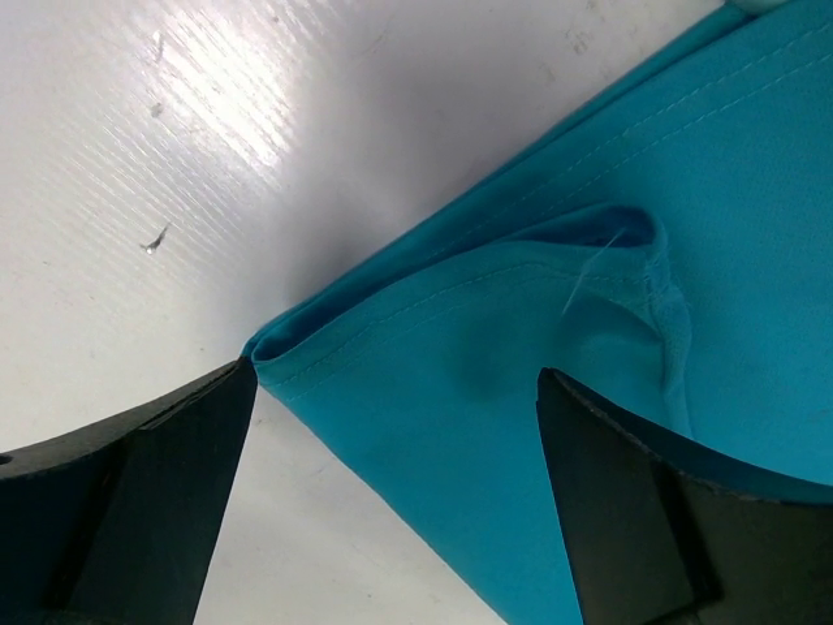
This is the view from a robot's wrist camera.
gripper has to go left to reach the cloth @ (646, 254)? True or false? -> false
Along the gripper's axis, how far is the cloth @ (646, 254) ahead of the jaws? -> 24mm
